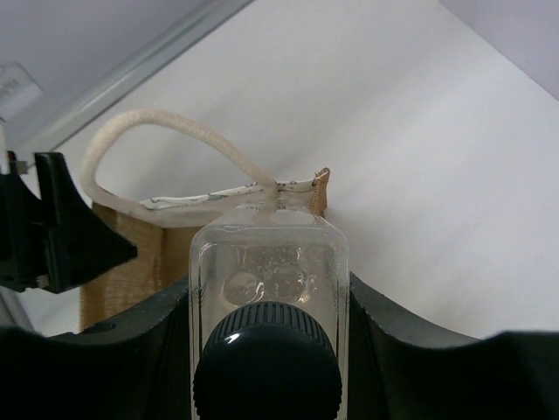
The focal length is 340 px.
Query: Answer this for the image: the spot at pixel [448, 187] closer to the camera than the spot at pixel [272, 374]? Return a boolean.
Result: False
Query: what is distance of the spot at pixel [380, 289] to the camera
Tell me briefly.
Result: Somewhere near 399 millimeters.
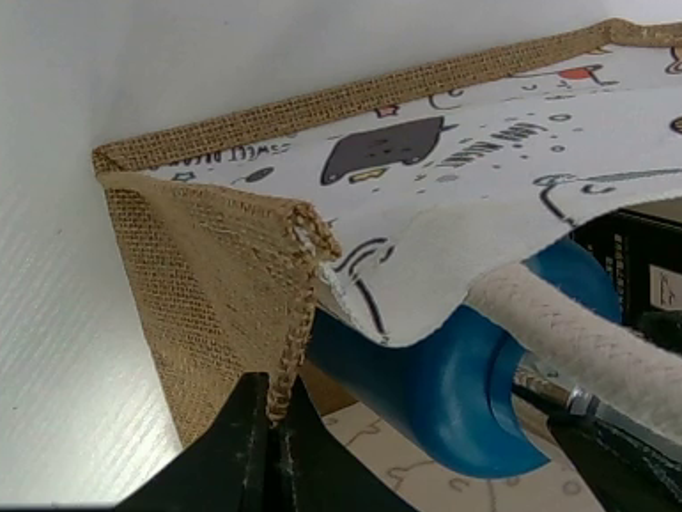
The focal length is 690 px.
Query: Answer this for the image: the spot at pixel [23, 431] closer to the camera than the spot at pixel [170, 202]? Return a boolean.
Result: False
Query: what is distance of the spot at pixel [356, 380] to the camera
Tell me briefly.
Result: Somewhere near 162 millimeters.
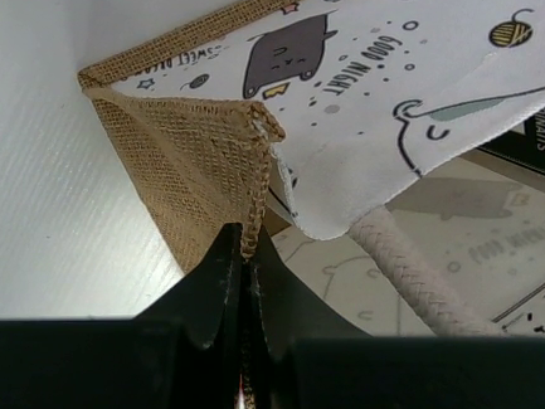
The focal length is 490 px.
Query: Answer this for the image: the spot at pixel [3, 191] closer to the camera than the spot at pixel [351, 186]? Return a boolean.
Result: False
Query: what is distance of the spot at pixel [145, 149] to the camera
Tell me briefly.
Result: Somewhere near 195 millimeters.
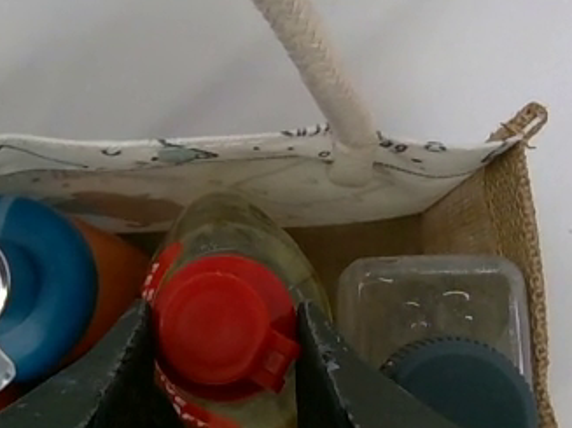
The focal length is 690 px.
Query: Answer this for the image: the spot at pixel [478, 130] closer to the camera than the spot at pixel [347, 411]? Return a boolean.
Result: False
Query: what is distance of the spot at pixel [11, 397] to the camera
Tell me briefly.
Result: Somewhere near 196 millimeters.
